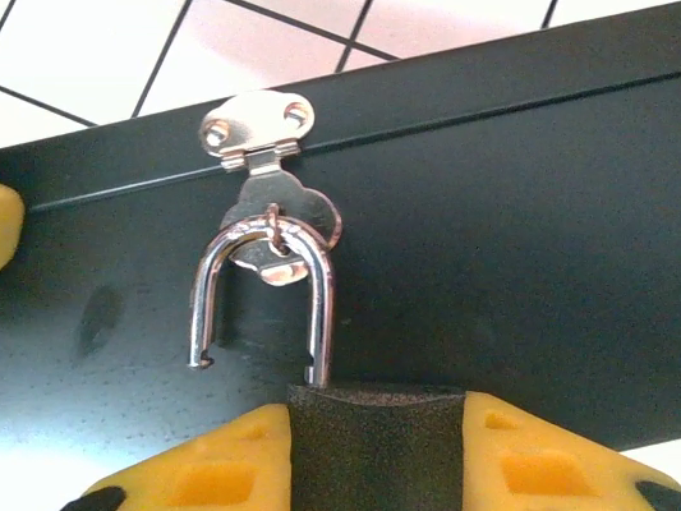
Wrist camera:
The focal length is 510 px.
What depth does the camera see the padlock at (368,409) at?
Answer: around 81 millimetres
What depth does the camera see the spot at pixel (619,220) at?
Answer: around 98 millimetres
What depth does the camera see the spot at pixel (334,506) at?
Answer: around 79 millimetres
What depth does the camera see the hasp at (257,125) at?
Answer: around 100 millimetres
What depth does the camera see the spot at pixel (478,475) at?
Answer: around 65 millimetres
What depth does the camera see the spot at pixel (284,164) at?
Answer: around 101 millimetres
